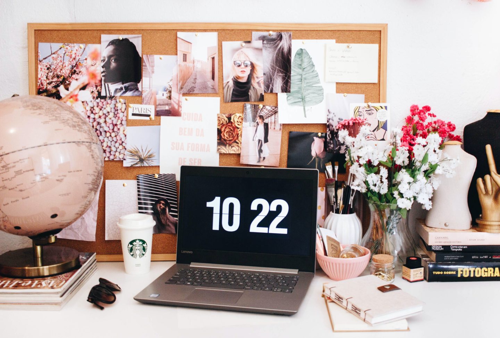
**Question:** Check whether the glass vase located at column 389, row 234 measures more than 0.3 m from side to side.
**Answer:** nope

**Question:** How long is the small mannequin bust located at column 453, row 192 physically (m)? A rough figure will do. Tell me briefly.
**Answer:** It comes to about 0.2 m.

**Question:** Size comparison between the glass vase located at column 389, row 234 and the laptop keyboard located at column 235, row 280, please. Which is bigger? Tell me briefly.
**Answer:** I think the laptop keyboard.

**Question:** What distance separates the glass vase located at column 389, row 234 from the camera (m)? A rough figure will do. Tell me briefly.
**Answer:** Roughly 1.3 m.

